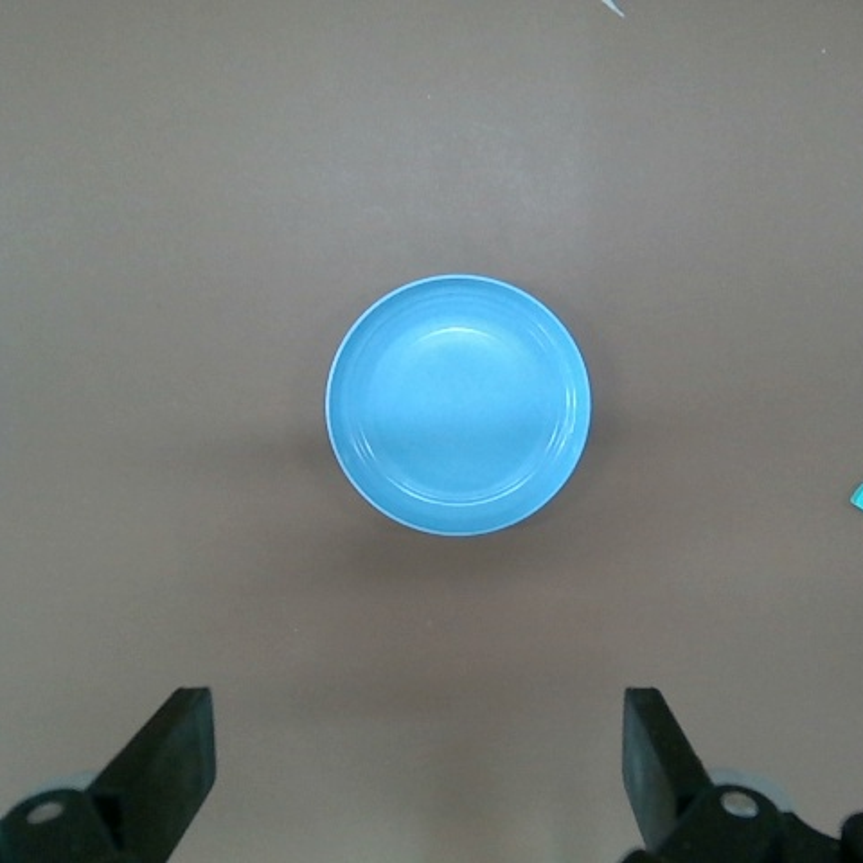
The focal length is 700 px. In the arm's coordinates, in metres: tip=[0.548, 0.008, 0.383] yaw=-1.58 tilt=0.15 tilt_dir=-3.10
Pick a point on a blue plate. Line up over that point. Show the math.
Blue plate: pixel (455, 387)
Going straight down, the gripper lands at: (446, 401)
Error right in the image ≈ 0.007 m
Error up in the image ≈ 0.011 m
Image right, in the arm's axes = (cos(yaw), sin(yaw)) = (cos(-1.58), sin(-1.58)) = (-0.009, -1.000)
Image up, in the arm's axes = (-sin(yaw), cos(yaw)) = (1.000, -0.009)
Move = error right × image right + error up × image up = 0.007 × (-0.009, -1.000) + 0.011 × (1.000, -0.009) = (0.011, -0.007) m
Target = tip + move = (0.548, 0.008) + (0.011, -0.007) = (0.559, 0.001) m
Length of the move = √(0.011² + (-0.007)²) = 0.013 m
Already lined up (within 0.02 m)? 0.013 < 0.02, so yes
